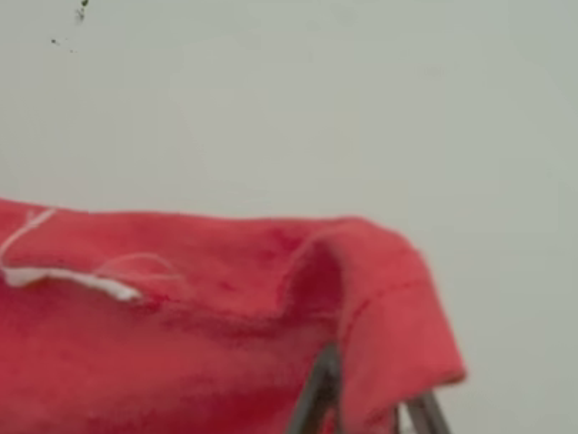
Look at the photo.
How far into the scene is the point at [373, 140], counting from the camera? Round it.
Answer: Maybe 31 centimetres.
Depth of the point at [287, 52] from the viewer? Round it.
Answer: It's about 32 centimetres away.
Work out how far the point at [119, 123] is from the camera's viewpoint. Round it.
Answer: Looks like 33 centimetres.
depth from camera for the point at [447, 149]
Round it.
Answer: It's about 30 centimetres away.
